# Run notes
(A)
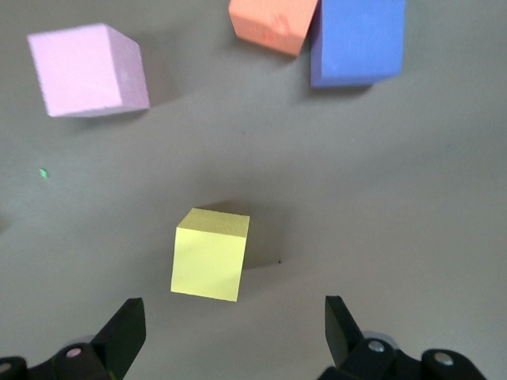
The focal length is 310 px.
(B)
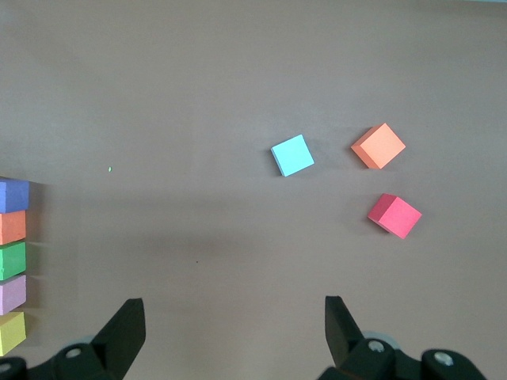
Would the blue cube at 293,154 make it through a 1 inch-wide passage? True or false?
False.
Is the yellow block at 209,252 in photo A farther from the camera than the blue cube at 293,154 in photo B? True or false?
False.
